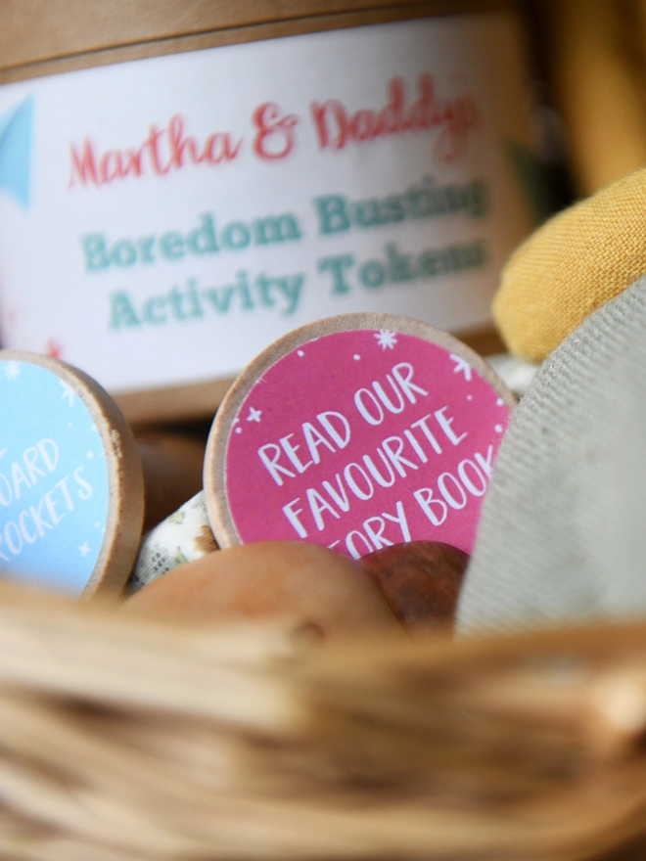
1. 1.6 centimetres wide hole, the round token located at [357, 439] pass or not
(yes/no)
no
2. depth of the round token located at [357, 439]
The camera sees the round token located at [357, 439] at a depth of 15.8 centimetres.
